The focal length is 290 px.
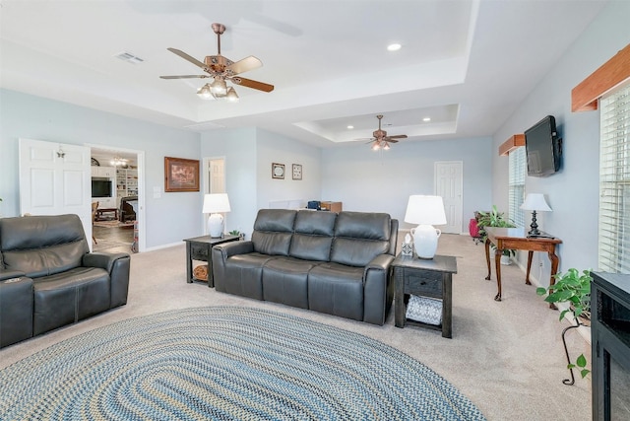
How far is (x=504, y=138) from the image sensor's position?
586 centimetres

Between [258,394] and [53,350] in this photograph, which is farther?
[53,350]

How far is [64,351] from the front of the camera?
2.20 metres

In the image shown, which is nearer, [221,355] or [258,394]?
[258,394]

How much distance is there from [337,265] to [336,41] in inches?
97.7

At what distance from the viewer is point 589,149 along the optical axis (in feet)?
7.88

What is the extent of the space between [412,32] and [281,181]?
15.4 ft

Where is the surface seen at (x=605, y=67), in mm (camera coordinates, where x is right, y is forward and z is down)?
(1748, 1763, -858)

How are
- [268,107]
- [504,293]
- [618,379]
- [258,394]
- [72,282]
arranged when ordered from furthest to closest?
[268,107], [504,293], [72,282], [258,394], [618,379]

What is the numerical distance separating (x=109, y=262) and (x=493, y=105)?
5652 mm

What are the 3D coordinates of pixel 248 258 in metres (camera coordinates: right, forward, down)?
(-0.75, 3.32, 0.55)

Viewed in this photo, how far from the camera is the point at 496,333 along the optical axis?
2.48 meters

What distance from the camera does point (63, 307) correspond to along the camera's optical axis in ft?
8.32

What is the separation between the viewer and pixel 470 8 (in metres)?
2.64

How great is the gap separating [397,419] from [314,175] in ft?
25.8

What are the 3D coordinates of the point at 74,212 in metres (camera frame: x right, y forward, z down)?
(-3.77, 4.59, 0.03)

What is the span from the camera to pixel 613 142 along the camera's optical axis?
2102mm

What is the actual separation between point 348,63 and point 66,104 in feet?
14.4

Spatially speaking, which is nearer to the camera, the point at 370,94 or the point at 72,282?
the point at 72,282

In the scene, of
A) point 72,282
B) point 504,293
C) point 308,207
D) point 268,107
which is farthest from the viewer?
point 308,207

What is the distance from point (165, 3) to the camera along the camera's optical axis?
2625mm

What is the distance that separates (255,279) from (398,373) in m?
1.73

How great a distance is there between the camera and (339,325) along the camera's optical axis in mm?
2652
